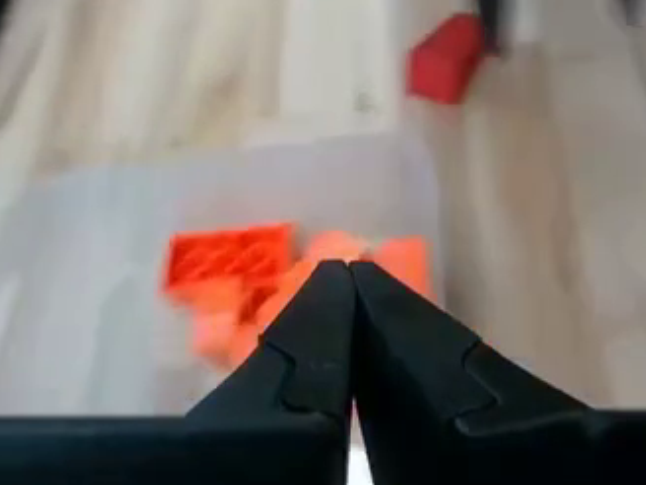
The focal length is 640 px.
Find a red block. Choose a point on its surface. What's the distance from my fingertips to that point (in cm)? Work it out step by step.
Where the fingertips would meet: pixel (345, 293), depth ≈ 11.0 cm
Red block: pixel (444, 64), depth ≈ 34.6 cm
Ahead = object depth − fingertip depth = 34.6 − 11.0 = 23.6 cm
Right of the fingertips ≈ 7.6 cm
Down from the fingertips ≈ -8.3 cm
Total distance = √(ahead² + right² + down²) = √(23.6² + 7.6² + (-8.3)²) = 26.1 cm
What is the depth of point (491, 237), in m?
0.303
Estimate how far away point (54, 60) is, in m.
0.478
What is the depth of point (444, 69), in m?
0.345
